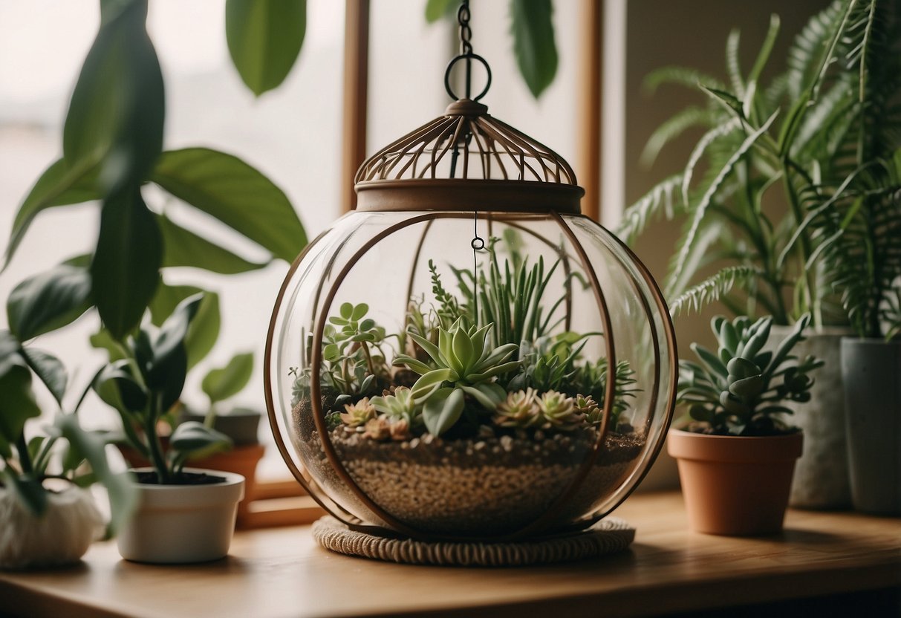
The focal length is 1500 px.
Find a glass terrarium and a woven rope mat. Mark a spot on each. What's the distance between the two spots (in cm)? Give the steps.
Glass terrarium: at (468, 344), depth ≈ 104.1 cm
Woven rope mat: at (475, 550), depth ≈ 104.7 cm
Gap in the image plane ≈ 14.4 cm
Depth gap = 104.7 − 104.1 = 0.6 cm
Total distance = √(gap in the image plane² + depth gap²) = √(14.4² + 0.6²) = 14.4 cm
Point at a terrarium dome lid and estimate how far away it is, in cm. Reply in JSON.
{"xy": [466, 168], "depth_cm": 112.2}
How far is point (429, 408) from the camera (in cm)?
103.3
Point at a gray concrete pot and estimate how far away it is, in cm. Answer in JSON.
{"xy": [821, 425], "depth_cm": 132.1}
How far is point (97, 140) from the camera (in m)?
0.71
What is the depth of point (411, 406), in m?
1.04
